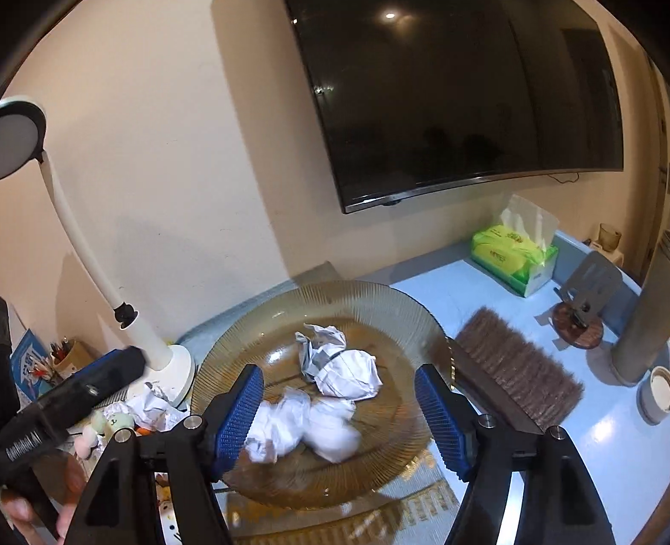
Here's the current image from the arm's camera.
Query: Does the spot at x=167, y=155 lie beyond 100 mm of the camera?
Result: yes
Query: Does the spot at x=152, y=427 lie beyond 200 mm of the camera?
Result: yes
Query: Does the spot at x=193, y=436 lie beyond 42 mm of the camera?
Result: yes
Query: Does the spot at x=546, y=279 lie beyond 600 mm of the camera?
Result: no
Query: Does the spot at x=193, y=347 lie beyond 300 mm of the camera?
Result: yes
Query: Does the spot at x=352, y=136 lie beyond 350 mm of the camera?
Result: no
